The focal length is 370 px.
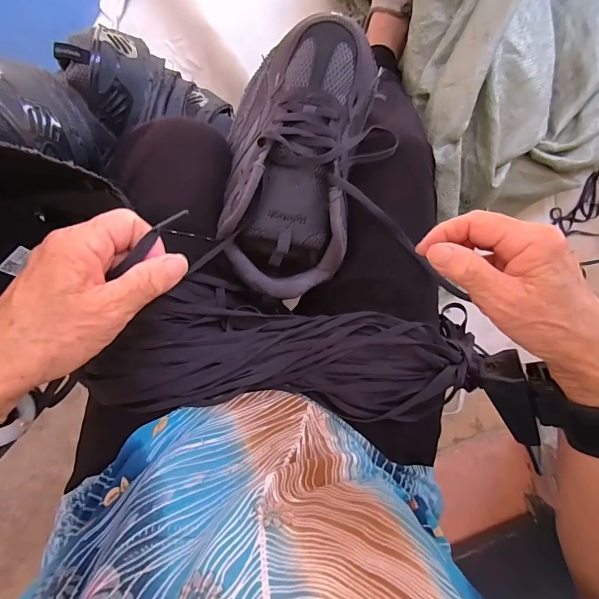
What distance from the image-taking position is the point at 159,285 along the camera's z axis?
216 millimetres

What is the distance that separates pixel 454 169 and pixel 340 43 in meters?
0.292

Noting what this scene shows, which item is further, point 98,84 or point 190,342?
point 98,84

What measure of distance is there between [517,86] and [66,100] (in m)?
0.605

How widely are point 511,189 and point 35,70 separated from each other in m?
0.692

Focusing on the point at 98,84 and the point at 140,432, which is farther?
the point at 98,84

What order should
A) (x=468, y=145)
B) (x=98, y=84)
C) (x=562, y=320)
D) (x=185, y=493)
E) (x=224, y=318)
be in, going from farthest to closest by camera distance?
(x=468, y=145), (x=98, y=84), (x=224, y=318), (x=185, y=493), (x=562, y=320)

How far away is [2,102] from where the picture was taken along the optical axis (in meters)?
0.348

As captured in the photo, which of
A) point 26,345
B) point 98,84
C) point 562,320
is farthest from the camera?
point 98,84

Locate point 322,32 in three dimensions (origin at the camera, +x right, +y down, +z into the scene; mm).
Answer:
(18, -220, 298)

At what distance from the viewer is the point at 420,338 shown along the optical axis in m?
0.346

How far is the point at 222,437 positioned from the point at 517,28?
2.189 ft

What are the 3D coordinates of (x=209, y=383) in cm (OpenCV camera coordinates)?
(-8.0, 7.4, 33.1)

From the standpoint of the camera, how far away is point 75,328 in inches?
7.19

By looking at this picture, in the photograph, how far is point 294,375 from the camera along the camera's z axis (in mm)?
345

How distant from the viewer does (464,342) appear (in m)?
0.380

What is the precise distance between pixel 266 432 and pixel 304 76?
303mm

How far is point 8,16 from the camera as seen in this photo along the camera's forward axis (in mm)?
664

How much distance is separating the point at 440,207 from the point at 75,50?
1.649 ft

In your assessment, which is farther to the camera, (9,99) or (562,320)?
(9,99)

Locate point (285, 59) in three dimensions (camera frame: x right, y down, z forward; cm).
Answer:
(-1.3, -21.4, 32.1)

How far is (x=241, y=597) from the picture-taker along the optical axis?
7.79 inches

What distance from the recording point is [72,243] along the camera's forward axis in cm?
19.2
